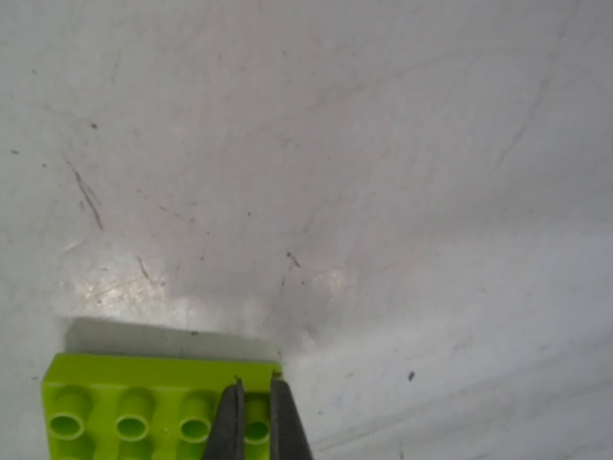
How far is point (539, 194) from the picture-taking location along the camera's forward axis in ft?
0.325

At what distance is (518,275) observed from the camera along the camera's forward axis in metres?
0.109

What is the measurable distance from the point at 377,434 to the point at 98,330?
9.4 cm

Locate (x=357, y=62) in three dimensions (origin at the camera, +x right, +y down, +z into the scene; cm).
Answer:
(1.1, -3.4, 7.8)

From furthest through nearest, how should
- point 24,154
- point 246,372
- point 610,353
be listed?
1. point 610,353
2. point 246,372
3. point 24,154

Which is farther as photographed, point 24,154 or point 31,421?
point 31,421

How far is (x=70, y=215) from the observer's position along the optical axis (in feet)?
0.264

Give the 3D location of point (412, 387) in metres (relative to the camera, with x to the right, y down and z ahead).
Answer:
(0.032, 0.045, 0.121)

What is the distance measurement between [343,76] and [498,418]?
0.117 m

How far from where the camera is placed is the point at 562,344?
0.400 feet

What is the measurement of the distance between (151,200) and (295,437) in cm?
5.8

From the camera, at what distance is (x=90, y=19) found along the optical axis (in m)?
0.065

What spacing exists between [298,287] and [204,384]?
0.035 meters

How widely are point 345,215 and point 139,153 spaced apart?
2.04 inches

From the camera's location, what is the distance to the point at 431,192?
0.094 meters

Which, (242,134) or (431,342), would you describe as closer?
(242,134)

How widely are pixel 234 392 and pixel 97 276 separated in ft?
0.146

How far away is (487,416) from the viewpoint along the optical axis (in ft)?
0.430

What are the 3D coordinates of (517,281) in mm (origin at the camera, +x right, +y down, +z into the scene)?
(57, 13, 109)

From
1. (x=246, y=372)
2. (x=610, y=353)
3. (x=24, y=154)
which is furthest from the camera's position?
(x=610, y=353)

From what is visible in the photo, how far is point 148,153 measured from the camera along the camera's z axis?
0.256ft

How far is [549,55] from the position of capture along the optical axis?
0.085 meters

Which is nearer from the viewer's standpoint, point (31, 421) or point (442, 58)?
point (442, 58)
